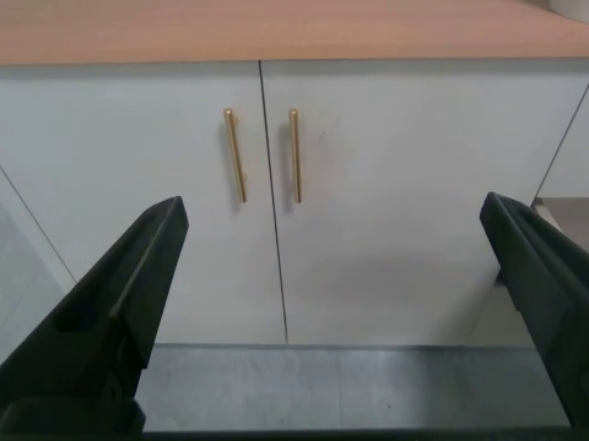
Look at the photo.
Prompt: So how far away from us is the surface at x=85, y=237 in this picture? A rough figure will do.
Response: 28 inches

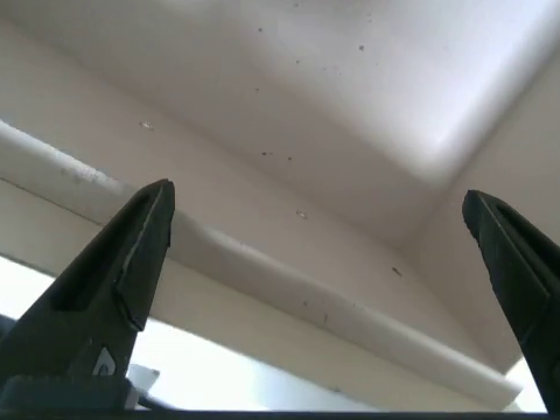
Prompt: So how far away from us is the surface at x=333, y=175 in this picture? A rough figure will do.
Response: 11 inches

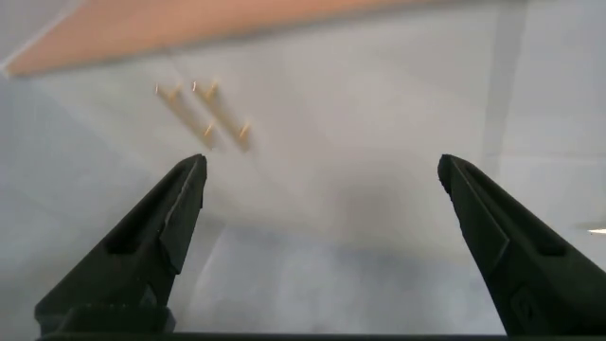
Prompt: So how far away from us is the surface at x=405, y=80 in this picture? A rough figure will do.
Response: 14 inches

